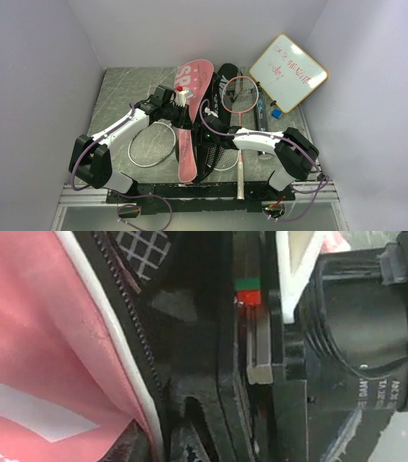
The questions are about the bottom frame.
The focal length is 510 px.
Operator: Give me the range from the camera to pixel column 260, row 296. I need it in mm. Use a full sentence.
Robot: Measured from the camera, pixel column 260, row 296 is 137 mm away.
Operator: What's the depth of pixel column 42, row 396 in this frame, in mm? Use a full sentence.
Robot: The camera is separated from pixel column 42, row 396 by 178 mm.
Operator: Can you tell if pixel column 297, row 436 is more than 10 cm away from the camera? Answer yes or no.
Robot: Yes.
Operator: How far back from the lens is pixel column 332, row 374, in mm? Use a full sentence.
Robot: The camera sees pixel column 332, row 374 at a depth of 173 mm.
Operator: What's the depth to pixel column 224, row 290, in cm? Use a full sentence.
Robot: From the viewpoint of this photo, pixel column 224, row 290 is 13.8 cm away.
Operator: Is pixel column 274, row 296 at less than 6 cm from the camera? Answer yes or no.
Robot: No.
